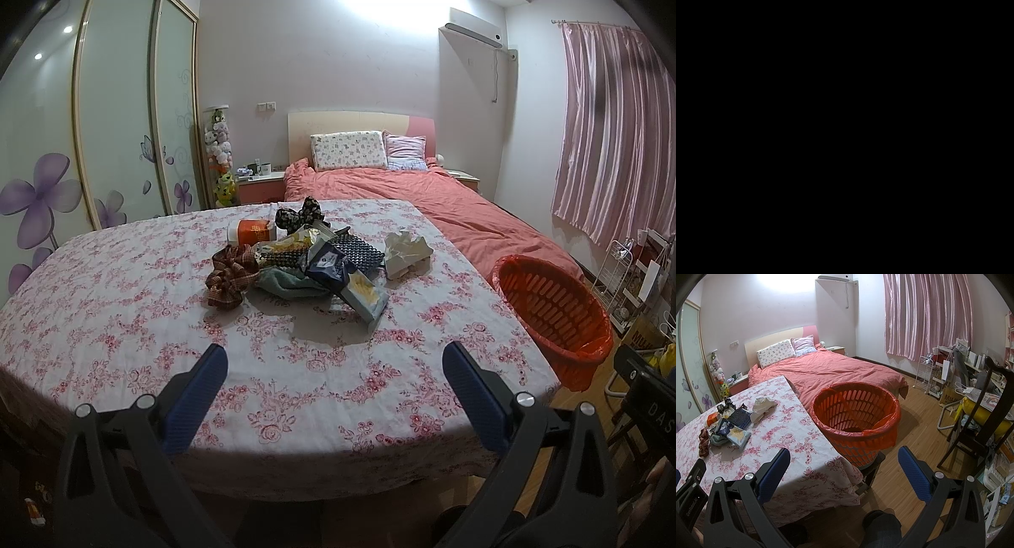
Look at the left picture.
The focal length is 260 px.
Find the real distance, not the image one, between the pale tissue pack located at <366, 296> and the orange box located at <253, 231>.
A: 22.4 cm
B: 46.5 cm
A: 22.4 cm
I'm trying to tell which is farther from the camera, the crumpled white paper located at <405, 251> or the plaid scrunchie located at <227, 278>.
A: the crumpled white paper
B: the plaid scrunchie
A: the crumpled white paper
distance camera the orange box located at <253, 231>
A: 40.5 cm
B: 22.8 cm
A: 40.5 cm
How far does the camera sit from the floral cloth located at <126, 320>?
A: 26.6 cm
B: 111.8 cm
C: 69.3 cm
D: 43.0 cm
A: 26.6 cm
How far is it from the floral cloth located at <126, 320> over to the spot at <254, 119>?
A: 117.5 cm
B: 234.9 cm
C: 469.6 cm
B: 234.9 cm
how far past the pale tissue pack located at <366, 296> is the spot at <493, 223>, depth-wise
A: 95.2 cm
B: 67.9 cm
A: 95.2 cm
Of the spot at <456, 250> and the dark blue wrapper located at <327, 264>, which sits deeper in the scene?
A: the dark blue wrapper located at <327, 264>
B: the spot at <456, 250>
B: the spot at <456, 250>
The spot at <519, 164> or the spot at <351, 67>, farther from camera?
A: the spot at <351, 67>
B: the spot at <519, 164>
B: the spot at <519, 164>
